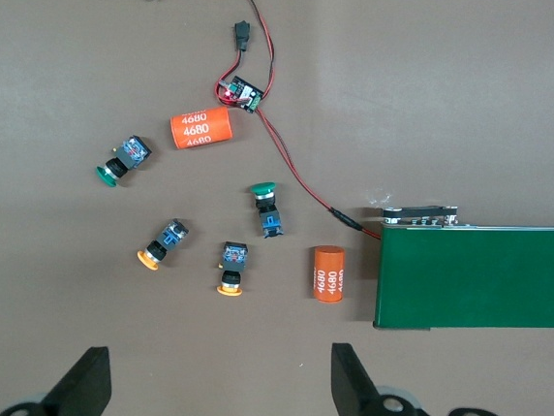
Which way is the orange cylinder at (208,126), left or right of the gripper jaws?

left

How far past the fingertips, in the pointing direction, is the orange cylinder at (208,126)? (in m) No need to be exact. Leave out the unit.

0.37

